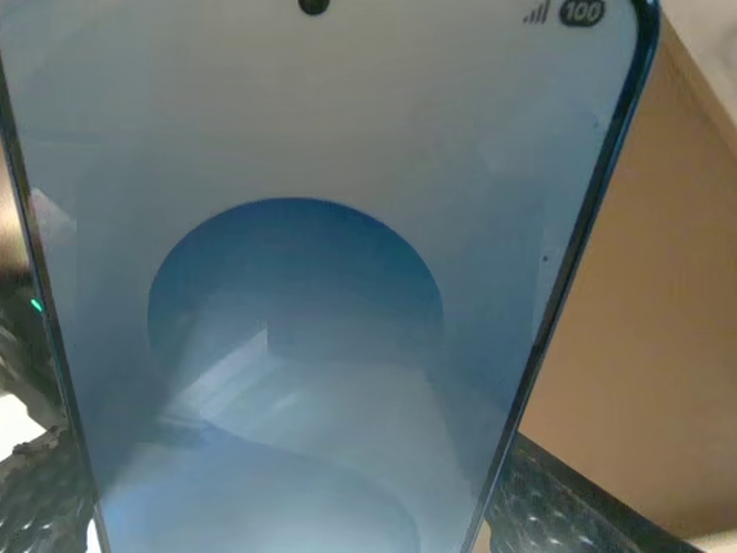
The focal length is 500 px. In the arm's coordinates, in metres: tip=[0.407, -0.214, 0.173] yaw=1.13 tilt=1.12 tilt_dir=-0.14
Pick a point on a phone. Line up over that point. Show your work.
Phone: at (313, 168)
Going straight down, the gripper lands at: (293, 454)
Gap right in the image ≈ 0.026 m
Gap up in the image ≈ 0.034 m
Image right, in the arm's axes = (cos(yaw), sin(yaw)) = (cos(1.13), sin(1.13)) = (0.427, 0.904)
Image up, in the arm's axes = (-sin(yaw), cos(yaw)) = (-0.904, 0.427)
Move = gap right · image right + gap up · image up = 0.026 · (0.427, 0.904) + 0.034 · (-0.904, 0.427) = (-0.020, 0.038) m
Goal = tip + move = (0.407, -0.214) + (-0.020, 0.038) = (0.387, -0.176) m
Distance to move = √((-0.020)² + 0.038²) = 0.043 m
Lined up before the move (within 0.02 m)? 0.043 ≥ 0.02, so no
